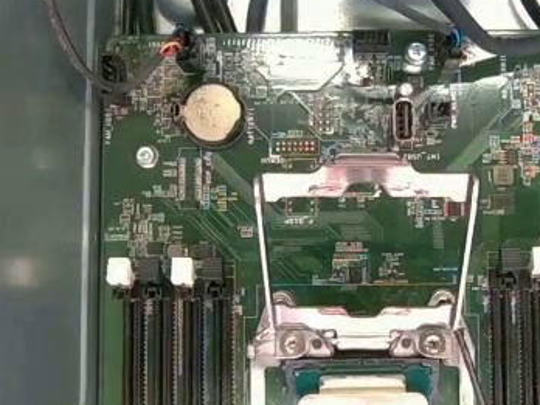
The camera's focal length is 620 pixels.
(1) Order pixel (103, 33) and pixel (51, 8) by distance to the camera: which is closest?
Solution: Pixel (51, 8).
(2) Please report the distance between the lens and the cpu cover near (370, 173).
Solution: 20.4 centimeters.
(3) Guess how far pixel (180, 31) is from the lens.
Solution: 20.7 centimeters.
